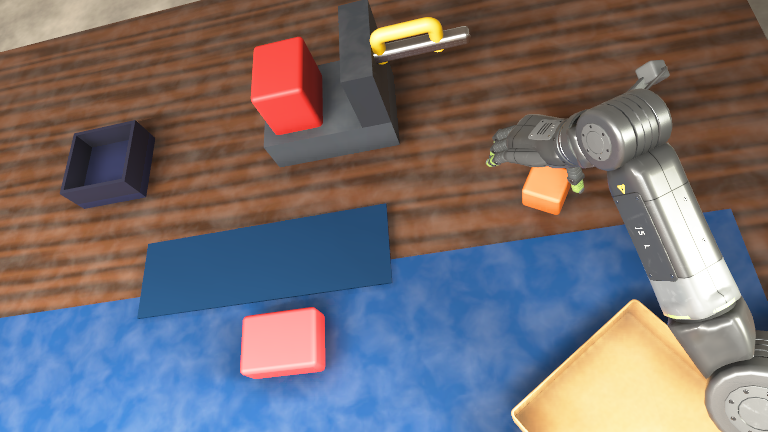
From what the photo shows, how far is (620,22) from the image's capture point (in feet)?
3.157

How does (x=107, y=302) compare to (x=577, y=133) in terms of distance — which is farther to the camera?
(x=107, y=302)

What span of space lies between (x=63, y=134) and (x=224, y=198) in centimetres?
47.2

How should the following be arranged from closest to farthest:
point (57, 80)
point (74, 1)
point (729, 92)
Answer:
point (729, 92) < point (57, 80) < point (74, 1)

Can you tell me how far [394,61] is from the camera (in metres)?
1.050

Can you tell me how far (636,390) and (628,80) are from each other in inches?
20.00

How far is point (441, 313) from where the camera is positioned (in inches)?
31.72

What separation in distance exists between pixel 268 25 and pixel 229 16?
0.114 metres

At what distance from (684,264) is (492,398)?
0.324 metres

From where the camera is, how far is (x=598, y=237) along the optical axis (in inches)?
31.41

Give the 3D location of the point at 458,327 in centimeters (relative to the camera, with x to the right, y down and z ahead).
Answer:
(10.9, 16.4, 79.1)

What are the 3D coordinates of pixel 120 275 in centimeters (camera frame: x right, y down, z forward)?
(-48.4, 10.9, 98.9)

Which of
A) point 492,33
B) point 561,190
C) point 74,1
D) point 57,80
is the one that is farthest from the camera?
point 74,1

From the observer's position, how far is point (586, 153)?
57.9 centimetres

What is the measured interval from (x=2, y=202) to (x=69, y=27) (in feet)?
6.368

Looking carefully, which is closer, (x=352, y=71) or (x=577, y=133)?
(x=577, y=133)

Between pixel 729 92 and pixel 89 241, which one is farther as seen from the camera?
pixel 89 241

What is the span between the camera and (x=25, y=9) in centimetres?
284.6

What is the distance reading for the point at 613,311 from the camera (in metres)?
0.749

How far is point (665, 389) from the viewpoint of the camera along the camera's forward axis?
690mm

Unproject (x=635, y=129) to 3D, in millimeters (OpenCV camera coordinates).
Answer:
(247, -85, 529)

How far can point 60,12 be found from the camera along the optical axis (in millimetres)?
2757

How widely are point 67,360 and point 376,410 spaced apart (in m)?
0.558
